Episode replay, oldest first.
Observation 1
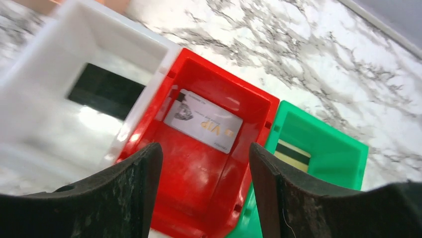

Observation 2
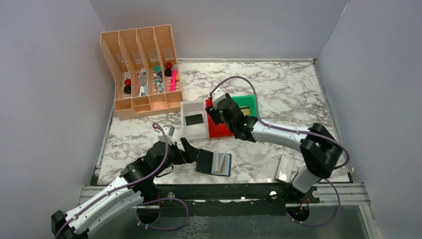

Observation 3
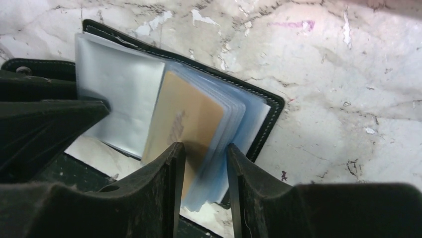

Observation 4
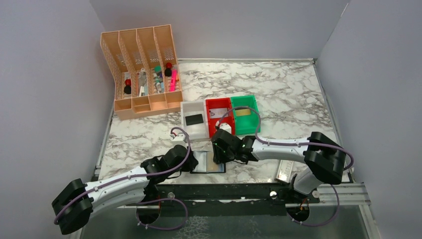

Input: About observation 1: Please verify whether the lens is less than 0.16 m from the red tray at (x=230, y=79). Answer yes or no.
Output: no
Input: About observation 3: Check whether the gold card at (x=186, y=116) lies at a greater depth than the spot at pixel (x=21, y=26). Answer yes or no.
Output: no
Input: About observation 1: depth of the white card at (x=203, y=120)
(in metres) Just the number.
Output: 0.285
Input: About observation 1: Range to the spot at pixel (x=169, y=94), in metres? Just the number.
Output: 0.224
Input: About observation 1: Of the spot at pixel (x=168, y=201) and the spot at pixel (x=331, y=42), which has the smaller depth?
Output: spot at pixel (x=168, y=201)
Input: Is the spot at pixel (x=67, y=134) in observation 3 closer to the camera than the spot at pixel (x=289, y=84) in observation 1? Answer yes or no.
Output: yes
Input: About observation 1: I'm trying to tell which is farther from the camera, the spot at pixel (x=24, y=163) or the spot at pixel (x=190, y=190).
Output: spot at pixel (x=190, y=190)
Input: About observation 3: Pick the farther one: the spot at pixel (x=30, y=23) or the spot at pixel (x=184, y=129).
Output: spot at pixel (x=30, y=23)
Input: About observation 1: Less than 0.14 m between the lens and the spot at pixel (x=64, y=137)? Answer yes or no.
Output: no
